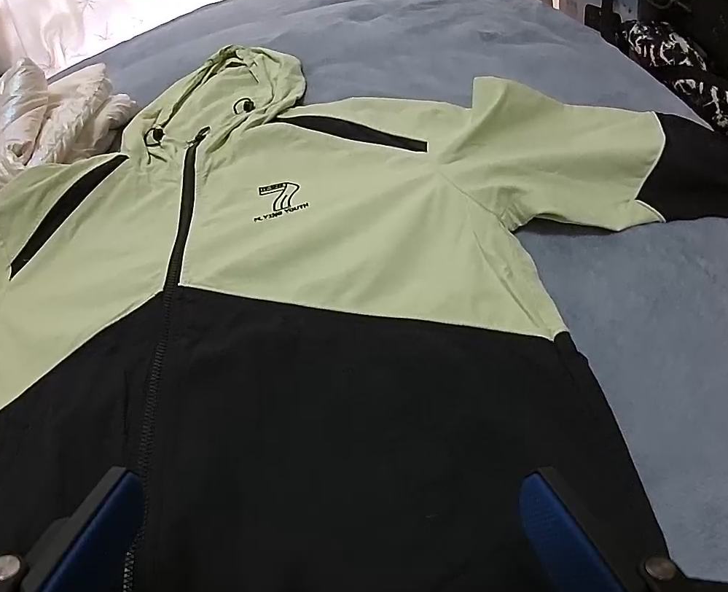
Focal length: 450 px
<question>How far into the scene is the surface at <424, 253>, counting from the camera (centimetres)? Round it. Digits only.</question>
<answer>31</answer>
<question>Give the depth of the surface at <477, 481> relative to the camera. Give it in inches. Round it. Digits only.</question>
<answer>8</answer>
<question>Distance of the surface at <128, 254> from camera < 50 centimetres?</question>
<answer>Yes.</answer>
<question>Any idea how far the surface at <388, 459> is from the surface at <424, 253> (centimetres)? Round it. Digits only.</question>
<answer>15</answer>
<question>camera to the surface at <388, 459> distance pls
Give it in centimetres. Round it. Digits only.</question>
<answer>22</answer>
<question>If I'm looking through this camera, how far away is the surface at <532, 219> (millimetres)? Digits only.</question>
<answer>328</answer>
